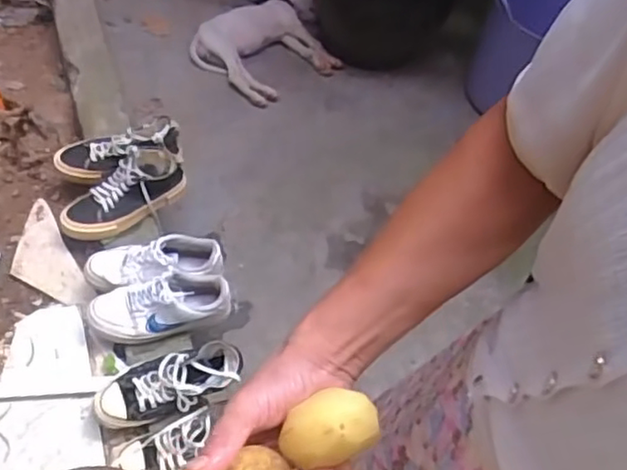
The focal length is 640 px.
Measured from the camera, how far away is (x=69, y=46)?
151.3cm

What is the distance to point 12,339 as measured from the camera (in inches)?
47.90

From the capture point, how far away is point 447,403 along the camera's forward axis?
52.4cm

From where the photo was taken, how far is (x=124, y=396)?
107.9 cm

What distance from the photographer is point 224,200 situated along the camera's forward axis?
5.239 feet

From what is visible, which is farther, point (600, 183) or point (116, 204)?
point (116, 204)

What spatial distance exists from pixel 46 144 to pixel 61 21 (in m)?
0.334

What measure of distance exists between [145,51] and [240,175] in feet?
1.758

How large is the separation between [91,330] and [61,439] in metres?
0.196

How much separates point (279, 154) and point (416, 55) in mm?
570

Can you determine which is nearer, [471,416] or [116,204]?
[471,416]

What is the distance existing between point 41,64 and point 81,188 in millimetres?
452

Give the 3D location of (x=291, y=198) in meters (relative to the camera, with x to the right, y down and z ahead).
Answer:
(-0.059, -0.097, 1.663)

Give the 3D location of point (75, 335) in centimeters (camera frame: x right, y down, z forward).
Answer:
(-46.4, 19.7, 121.1)

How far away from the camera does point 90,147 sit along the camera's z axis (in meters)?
1.327

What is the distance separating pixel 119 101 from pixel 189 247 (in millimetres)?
466

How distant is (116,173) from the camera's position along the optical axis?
1277 millimetres

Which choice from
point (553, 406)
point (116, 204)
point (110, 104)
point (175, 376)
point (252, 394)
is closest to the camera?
point (553, 406)

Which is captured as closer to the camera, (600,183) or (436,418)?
(600,183)

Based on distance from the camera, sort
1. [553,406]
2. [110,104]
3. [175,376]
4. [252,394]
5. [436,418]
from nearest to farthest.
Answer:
[553,406], [252,394], [436,418], [175,376], [110,104]

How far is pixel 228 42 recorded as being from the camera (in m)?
1.864

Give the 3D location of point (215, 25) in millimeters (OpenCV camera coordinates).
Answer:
(-295, -631, 1863)

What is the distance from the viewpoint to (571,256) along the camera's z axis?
0.322 m
